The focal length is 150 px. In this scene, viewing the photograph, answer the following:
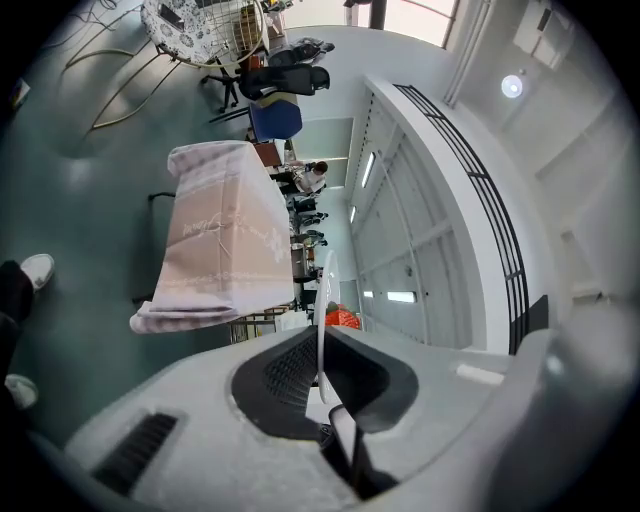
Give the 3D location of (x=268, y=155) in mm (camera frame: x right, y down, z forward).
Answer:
(-700, -1318, 1786)

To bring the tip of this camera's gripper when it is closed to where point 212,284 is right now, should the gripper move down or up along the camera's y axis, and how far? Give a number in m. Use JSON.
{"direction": "down", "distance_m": 0.030}

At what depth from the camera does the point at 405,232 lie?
260.4 centimetres

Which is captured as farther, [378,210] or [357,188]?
[357,188]

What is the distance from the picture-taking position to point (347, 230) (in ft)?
15.615

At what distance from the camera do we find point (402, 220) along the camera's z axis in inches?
105.83

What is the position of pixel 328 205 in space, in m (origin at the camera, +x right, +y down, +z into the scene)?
(0.275, -1.563, 4.873)

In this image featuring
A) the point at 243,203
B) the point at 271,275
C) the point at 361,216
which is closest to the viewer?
the point at 243,203

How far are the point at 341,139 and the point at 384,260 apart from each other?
3754 mm

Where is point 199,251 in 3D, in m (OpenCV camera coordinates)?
(-0.347, -0.003, 0.368)

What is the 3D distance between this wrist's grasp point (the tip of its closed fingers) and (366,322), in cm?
518.2

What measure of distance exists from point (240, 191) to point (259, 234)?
17.8 cm

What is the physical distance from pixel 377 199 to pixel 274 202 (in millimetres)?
3876

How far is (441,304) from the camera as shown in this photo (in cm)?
193.8

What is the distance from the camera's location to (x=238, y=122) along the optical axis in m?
1.505

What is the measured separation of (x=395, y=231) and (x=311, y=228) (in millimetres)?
2530

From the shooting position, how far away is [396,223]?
125.26 inches

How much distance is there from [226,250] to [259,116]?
64.53 inches

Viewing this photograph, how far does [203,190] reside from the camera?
42.4 centimetres

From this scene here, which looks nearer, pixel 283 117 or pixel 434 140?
pixel 283 117

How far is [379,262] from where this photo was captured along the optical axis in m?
4.173

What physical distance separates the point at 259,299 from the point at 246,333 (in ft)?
4.832

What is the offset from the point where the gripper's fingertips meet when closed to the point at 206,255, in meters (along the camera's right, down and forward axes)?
(-0.324, -0.045, 0.254)

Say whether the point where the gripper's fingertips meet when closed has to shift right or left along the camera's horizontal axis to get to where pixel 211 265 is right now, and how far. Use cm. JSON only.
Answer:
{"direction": "left", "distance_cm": 30.0}

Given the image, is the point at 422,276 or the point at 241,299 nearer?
the point at 241,299

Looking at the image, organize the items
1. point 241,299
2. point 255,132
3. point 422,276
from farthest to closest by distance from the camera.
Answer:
point 422,276 → point 255,132 → point 241,299

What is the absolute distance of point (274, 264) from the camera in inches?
26.69
